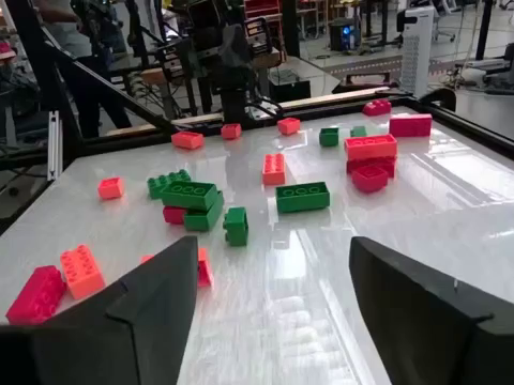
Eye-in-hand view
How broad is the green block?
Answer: Around 3.4 cm, I'd say.
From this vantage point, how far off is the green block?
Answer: Its depth is about 42.5 cm.
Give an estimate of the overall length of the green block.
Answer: Looks like 6.3 cm.
